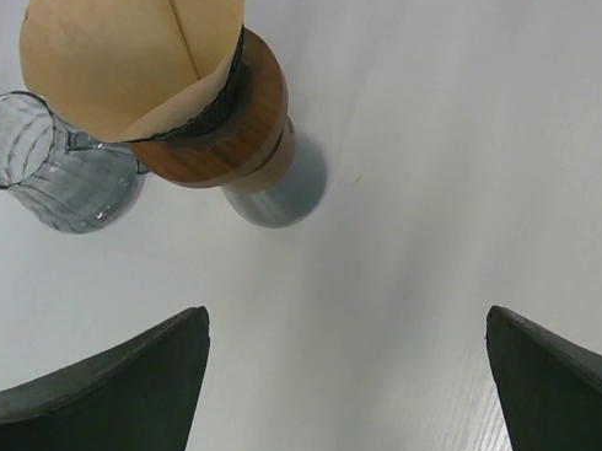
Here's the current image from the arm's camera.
Input: how much distance between gripper fingers and the brown coffee filter at pixel (x=127, y=46)
Measure in meters. Reply in plain English.
Output: Around 0.190 meters, I'd say.
